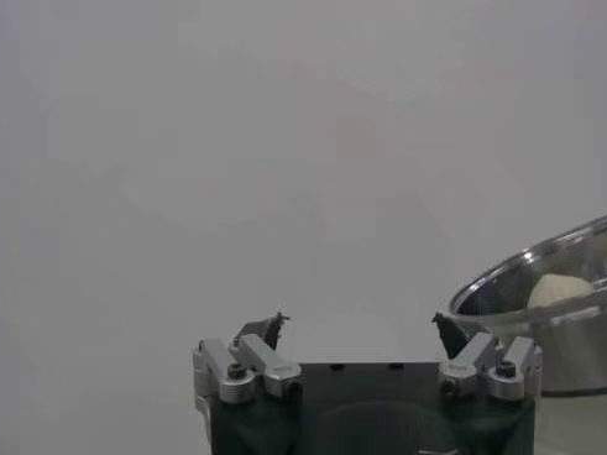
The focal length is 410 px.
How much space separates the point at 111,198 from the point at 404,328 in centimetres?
49.7

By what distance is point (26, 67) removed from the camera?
2.086ft

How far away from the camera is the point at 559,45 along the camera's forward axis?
715mm

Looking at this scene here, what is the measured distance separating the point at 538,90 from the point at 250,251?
58.5 centimetres

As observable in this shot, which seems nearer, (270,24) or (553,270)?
(553,270)

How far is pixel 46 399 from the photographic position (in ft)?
2.040

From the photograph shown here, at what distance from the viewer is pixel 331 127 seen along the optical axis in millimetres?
660

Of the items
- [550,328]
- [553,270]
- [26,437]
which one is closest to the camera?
[550,328]

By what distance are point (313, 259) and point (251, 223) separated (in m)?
0.112

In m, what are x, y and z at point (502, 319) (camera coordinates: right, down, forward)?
(0.167, 0.077, 0.327)

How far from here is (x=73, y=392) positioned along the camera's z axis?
2.046 ft

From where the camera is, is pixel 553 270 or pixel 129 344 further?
pixel 129 344

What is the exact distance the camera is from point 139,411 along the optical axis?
627mm

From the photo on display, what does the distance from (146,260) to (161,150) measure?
16.9 centimetres

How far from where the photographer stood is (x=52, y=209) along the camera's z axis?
63.1cm

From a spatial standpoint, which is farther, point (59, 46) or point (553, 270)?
point (59, 46)

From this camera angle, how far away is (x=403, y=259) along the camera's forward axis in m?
0.654

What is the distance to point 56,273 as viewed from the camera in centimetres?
62.8

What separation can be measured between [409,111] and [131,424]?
2.153 feet

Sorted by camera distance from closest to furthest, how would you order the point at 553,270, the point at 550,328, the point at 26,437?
the point at 550,328
the point at 553,270
the point at 26,437

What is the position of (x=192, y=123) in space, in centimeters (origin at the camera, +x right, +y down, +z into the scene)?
(-17.1, -16.2, 64.7)

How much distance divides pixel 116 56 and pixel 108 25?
50 millimetres

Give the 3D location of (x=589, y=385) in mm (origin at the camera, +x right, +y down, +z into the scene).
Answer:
(212, 117, 282)
